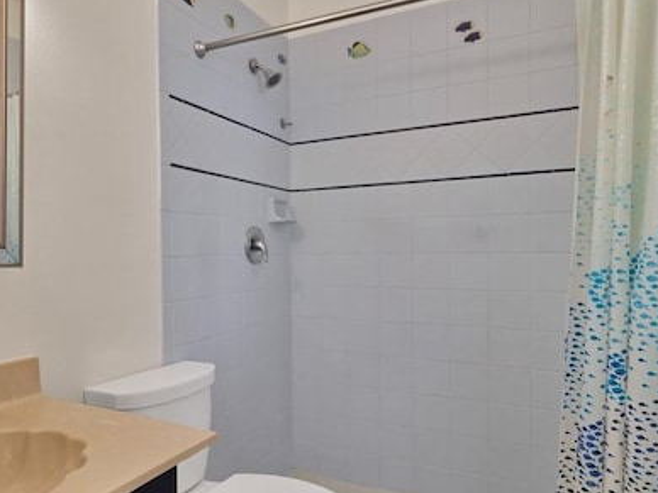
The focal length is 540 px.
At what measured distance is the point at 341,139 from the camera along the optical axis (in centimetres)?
258

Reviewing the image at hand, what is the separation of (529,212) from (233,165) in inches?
47.4

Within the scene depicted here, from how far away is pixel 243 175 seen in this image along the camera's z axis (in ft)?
7.38

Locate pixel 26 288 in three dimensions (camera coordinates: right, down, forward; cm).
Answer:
(-73, 10, 120)

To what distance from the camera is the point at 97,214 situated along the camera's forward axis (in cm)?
143

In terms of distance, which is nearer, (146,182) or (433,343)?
(146,182)

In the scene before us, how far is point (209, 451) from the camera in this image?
185 cm

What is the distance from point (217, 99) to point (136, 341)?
1.01 m

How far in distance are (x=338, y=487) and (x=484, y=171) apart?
157cm

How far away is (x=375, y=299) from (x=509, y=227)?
64cm

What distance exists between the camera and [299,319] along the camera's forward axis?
264 cm

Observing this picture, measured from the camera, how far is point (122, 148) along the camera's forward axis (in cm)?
154

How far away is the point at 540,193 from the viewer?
2.26 metres

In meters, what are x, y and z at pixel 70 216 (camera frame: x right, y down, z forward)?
(-0.68, -0.08, 1.33)

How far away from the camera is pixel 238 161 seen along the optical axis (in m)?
2.21

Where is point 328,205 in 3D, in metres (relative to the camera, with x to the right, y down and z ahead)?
(-0.02, -0.19, 2.60)

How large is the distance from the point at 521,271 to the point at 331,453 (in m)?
1.21

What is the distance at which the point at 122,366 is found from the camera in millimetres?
1508

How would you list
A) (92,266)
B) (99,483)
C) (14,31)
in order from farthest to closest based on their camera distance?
(92,266)
(14,31)
(99,483)

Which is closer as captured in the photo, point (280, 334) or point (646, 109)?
point (646, 109)

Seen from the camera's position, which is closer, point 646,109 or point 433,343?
point 646,109

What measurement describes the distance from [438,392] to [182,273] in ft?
4.16

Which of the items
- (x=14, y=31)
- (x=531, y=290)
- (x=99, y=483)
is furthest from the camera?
(x=531, y=290)
